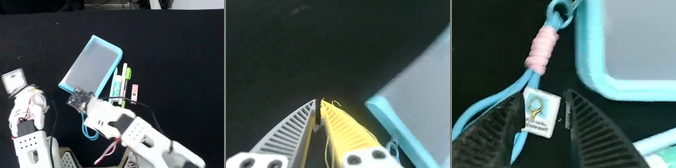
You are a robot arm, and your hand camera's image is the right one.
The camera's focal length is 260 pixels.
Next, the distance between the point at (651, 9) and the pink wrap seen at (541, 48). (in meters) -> approx. 0.103 m
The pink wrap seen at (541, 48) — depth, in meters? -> approx. 0.197 m
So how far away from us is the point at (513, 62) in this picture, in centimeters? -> approx. 19.9 cm
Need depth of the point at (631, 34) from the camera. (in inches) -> approx. 8.5 in
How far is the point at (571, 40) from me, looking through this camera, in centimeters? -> approx. 21.4 cm
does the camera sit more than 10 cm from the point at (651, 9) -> yep
